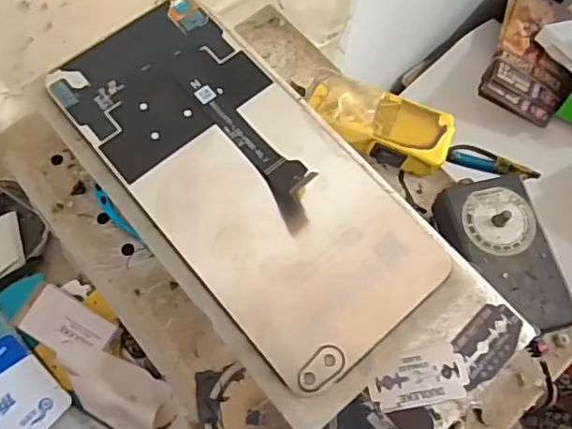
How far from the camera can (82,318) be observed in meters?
0.278

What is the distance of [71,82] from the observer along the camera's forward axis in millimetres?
205

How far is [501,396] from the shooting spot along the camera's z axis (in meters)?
0.297

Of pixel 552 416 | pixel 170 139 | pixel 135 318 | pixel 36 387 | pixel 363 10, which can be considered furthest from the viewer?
pixel 552 416

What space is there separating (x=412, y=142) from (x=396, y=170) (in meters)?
0.024

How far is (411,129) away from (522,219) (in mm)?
83

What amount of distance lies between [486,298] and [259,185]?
119 mm

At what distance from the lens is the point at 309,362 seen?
172 millimetres

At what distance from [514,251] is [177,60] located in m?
0.204

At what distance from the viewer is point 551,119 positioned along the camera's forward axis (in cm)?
80.9

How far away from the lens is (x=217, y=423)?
21.6 centimetres

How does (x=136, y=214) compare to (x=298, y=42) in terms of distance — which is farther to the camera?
(x=298, y=42)

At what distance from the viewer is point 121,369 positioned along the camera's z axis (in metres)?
0.271

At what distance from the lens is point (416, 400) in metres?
0.221

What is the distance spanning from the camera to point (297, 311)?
0.177 m

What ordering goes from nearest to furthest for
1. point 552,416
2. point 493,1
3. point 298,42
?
point 298,42
point 493,1
point 552,416

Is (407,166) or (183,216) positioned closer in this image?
(183,216)

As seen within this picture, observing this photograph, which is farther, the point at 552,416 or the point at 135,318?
the point at 552,416

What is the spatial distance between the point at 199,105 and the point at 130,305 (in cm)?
9.3

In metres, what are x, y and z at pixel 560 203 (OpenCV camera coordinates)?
(0.435, -0.017, 0.841)

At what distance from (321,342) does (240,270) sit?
0.119ft

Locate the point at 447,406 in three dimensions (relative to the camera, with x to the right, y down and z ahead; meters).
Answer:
(0.067, 0.079, 0.221)

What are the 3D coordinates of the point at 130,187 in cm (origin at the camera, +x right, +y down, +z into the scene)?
(-5.6, -1.0, 19.2)
